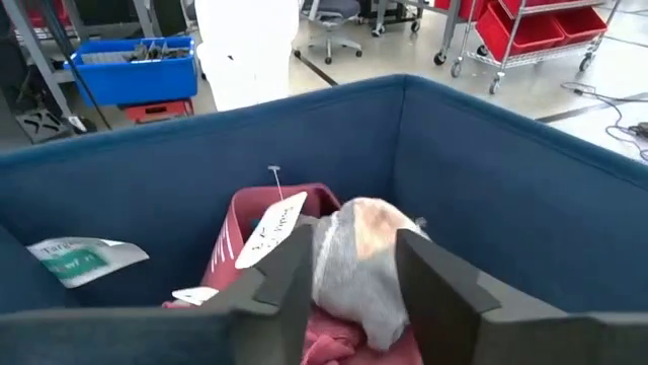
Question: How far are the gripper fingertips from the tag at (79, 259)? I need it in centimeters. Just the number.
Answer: 17.2

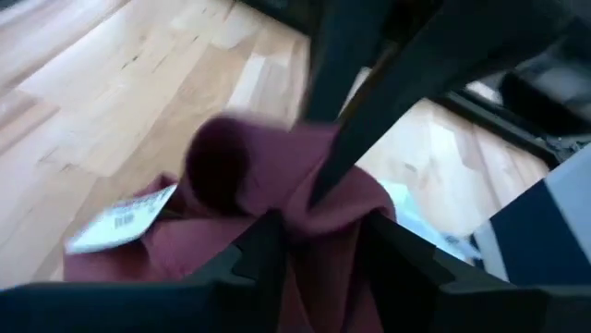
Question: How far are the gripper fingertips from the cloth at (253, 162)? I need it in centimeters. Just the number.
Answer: 3.5

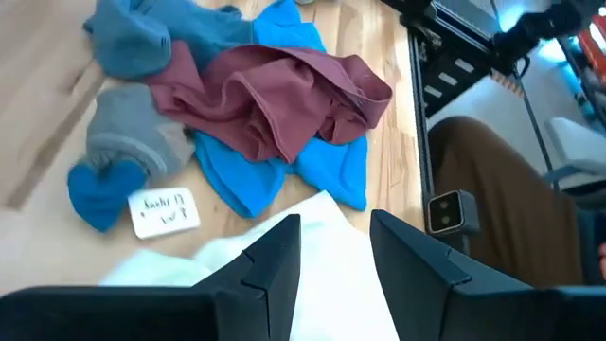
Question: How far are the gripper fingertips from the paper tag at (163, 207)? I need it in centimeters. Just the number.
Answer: 19.1

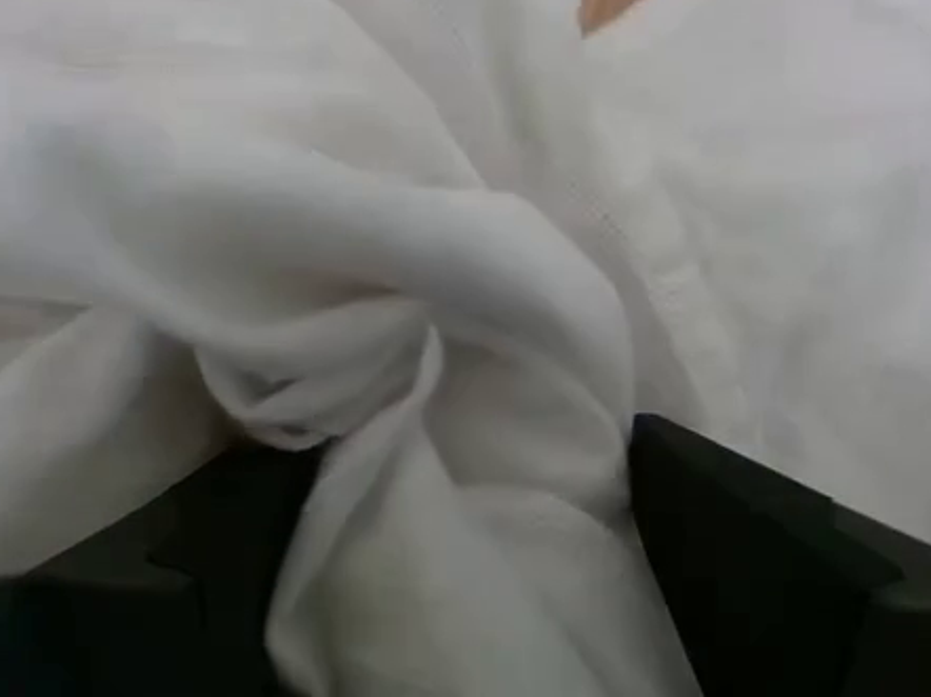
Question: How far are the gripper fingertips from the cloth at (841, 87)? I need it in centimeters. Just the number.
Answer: 10.5

